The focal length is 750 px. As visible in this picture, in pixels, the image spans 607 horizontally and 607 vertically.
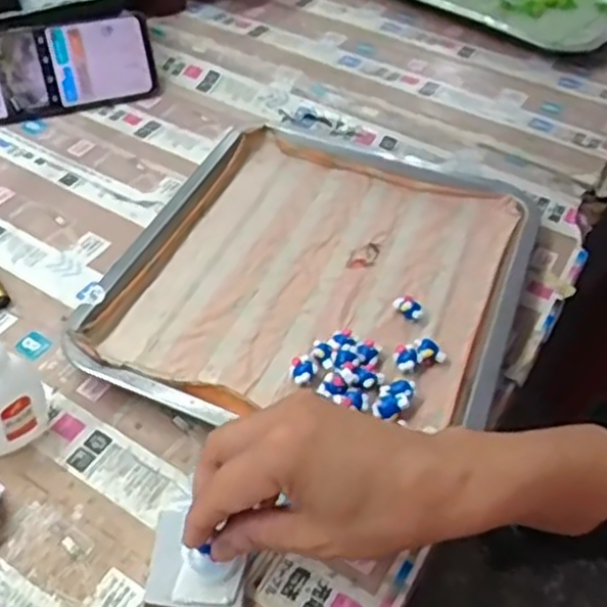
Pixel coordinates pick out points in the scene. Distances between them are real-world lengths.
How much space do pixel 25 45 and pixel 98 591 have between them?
46.9 cm

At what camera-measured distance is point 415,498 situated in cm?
32.3

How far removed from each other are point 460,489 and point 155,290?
26.8 cm

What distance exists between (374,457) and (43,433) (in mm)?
212

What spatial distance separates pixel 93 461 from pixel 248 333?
0.135 metres

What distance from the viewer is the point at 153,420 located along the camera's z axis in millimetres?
447

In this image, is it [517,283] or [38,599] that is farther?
[517,283]

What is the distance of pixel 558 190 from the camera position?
23.73 inches

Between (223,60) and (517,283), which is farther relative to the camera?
(223,60)

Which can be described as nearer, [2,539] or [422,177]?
[2,539]

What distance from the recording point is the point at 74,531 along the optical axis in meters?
0.393

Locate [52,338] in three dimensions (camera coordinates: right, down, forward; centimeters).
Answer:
(-16.8, 2.4, 48.7)

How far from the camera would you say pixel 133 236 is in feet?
1.841

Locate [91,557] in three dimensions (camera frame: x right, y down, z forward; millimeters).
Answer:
(-111, 133, 385)

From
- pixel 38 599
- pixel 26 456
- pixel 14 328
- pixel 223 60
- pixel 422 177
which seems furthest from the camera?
pixel 223 60

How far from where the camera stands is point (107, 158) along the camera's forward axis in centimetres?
61.4

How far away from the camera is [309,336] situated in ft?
1.651

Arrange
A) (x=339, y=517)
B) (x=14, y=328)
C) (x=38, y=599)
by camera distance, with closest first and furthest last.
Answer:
(x=339, y=517) < (x=38, y=599) < (x=14, y=328)

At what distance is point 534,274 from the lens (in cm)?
56.4

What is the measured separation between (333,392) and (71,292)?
0.654 ft

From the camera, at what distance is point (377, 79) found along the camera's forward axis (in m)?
0.686

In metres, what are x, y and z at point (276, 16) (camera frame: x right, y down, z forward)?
(-0.028, -0.293, 0.756)

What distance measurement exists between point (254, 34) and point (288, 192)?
0.221 m
